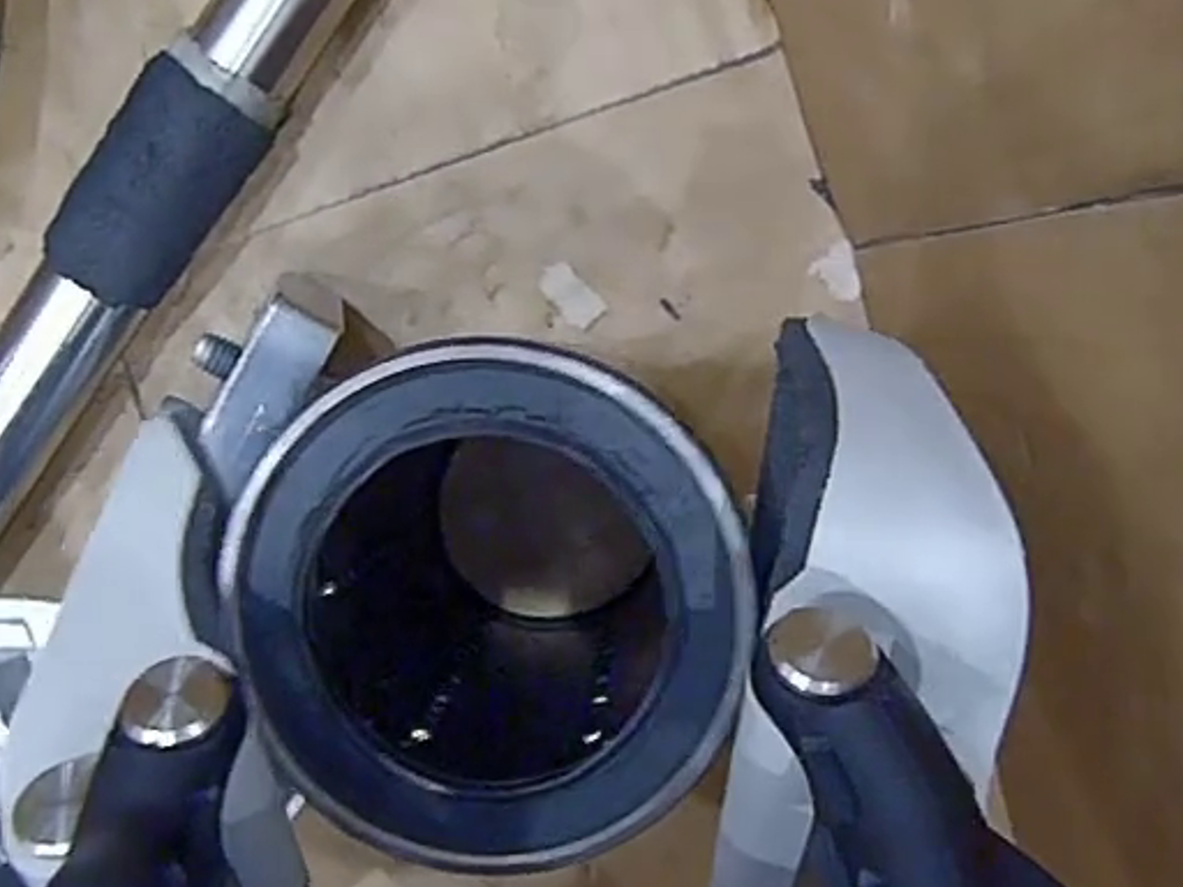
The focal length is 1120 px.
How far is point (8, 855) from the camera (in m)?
0.08
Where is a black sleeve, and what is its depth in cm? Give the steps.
Pixel: (479, 814)
Edge pixels: (397, 358), (591, 855)
Size in pixels = √((591 − 397)² + (855 − 358)²) = 534 px
Physical size ≈ 5.2 cm
Depth = focal length × physical size / size in pixels = 1120 × 5.2 / 534 = 10.9 cm
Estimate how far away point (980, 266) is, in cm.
11.4
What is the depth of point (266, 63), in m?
0.15
